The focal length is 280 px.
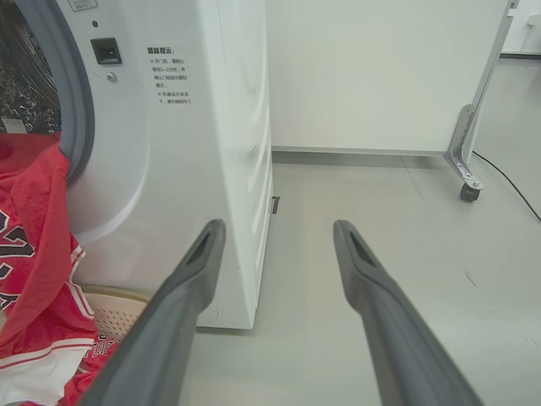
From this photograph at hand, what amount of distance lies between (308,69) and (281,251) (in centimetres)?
52.1

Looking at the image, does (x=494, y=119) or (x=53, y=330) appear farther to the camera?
(x=494, y=119)

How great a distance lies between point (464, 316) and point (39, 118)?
968 millimetres

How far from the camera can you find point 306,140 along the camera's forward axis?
0.938 m

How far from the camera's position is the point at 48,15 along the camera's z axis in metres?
0.232

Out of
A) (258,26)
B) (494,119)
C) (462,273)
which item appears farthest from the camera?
(494,119)

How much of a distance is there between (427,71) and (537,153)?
661mm

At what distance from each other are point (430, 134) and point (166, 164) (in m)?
0.862

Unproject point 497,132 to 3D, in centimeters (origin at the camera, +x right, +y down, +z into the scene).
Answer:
(98.7, -30.9, 120.2)

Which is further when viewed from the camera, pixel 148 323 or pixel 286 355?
pixel 286 355

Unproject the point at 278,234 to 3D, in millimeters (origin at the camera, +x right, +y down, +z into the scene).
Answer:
(19, 84, 733)

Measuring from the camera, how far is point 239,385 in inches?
16.87

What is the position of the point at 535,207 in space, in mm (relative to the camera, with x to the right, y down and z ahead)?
(757, 12, 766)

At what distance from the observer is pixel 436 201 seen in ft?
2.687

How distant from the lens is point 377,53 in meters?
0.761

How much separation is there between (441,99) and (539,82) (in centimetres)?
180.2

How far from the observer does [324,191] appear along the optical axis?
35.05 inches

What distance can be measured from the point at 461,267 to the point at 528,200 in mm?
412

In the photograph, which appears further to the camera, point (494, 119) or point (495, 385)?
point (494, 119)

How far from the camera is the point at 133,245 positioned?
35.6 cm

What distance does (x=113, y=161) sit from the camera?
308 millimetres

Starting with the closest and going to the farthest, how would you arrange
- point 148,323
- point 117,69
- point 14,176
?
point 148,323, point 117,69, point 14,176

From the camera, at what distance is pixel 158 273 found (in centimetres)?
39.1
